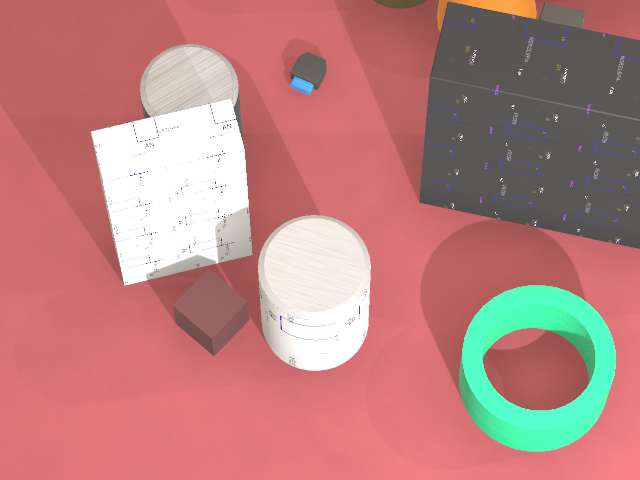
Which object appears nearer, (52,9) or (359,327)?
(359,327)

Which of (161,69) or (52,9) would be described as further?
(52,9)

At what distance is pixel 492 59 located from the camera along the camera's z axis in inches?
63.80

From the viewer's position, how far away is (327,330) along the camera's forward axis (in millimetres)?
1683

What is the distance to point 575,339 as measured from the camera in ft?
5.758

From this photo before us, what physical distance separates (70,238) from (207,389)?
14.9cm

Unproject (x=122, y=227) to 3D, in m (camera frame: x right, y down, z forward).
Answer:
(-0.131, -0.008, 1.688)

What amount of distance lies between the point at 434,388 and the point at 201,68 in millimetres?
272

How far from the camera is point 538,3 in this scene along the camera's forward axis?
1.866 meters

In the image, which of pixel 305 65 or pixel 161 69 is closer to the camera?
pixel 161 69

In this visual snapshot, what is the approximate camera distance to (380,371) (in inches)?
69.31

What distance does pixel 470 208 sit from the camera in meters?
1.795

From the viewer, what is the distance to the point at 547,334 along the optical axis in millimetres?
1770

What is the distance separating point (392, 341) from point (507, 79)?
0.788 feet

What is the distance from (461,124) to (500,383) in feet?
0.647

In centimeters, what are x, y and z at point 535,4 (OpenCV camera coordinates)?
(15.7, -17.2, 186.6)

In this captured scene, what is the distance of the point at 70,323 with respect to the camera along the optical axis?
1774 mm
